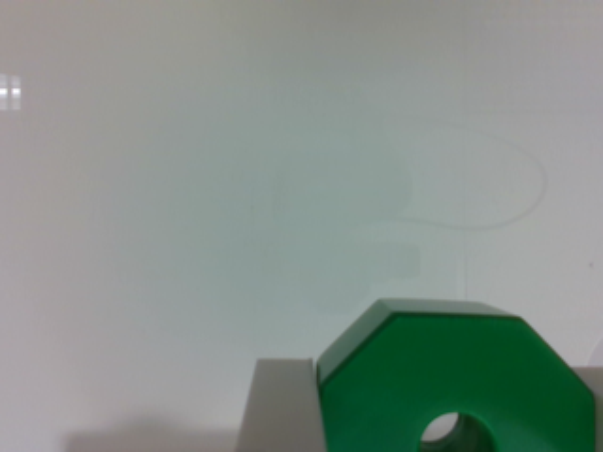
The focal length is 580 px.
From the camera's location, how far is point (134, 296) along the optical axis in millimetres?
320

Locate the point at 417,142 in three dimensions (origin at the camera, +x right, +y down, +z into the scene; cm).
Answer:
(6.3, -4.6, 32.0)

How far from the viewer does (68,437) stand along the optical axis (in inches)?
12.66

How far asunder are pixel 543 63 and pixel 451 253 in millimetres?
115

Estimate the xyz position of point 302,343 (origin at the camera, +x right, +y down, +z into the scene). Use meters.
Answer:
(0.000, 0.066, 0.322)

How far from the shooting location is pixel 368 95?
31.8cm

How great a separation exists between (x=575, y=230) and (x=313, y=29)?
0.597 ft

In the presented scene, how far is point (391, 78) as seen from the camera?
1.044 ft

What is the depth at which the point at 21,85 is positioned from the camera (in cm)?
31.5

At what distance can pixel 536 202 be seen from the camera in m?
0.32

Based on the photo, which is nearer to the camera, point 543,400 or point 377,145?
point 543,400

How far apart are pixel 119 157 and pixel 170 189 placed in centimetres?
3.2

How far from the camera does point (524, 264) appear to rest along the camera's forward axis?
32.2 centimetres

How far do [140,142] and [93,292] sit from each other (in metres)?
0.09

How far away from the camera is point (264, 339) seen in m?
0.32

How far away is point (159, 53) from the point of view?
1.037ft

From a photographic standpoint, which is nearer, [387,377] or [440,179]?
[387,377]

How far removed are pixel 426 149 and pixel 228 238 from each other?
0.12m

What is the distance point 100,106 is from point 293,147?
0.350 ft

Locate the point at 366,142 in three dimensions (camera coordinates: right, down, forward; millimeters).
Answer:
(35, -46, 319)

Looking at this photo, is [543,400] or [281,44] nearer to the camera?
[543,400]
